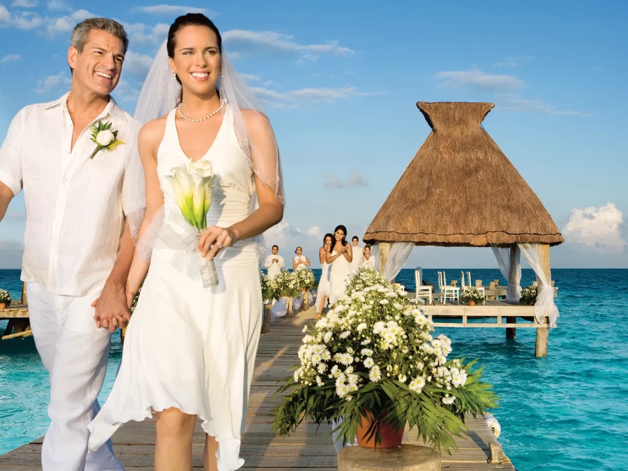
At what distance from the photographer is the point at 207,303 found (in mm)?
2580

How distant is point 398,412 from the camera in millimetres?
3490

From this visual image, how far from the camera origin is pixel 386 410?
11.7 ft

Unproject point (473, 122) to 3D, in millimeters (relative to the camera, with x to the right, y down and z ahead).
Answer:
(5728, -4047, 22970)

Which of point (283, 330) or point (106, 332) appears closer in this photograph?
point (106, 332)

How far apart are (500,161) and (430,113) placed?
10.2 ft

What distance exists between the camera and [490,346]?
84.1 feet

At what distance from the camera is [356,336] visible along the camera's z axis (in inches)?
154

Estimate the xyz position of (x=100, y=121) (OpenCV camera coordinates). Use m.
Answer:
(-1.05, -0.56, 3.27)

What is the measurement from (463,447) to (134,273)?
11.4 ft

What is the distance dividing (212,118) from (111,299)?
3.10 ft

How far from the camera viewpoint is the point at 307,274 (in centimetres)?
1832

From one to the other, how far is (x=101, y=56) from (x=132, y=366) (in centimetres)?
154

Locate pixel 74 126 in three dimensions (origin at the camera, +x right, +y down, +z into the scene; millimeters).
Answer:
(-1197, -547, 3313)

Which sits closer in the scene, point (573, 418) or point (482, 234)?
point (573, 418)

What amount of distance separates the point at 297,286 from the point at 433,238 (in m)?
5.34

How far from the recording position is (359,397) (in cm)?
360

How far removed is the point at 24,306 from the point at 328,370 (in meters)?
19.8

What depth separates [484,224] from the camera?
64.7 feet

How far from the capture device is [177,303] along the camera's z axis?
257 cm

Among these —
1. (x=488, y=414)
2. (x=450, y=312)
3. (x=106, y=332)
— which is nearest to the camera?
(x=106, y=332)

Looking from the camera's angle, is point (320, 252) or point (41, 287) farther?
point (320, 252)

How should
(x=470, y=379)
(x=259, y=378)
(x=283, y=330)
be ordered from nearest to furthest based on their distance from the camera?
1. (x=470, y=379)
2. (x=259, y=378)
3. (x=283, y=330)
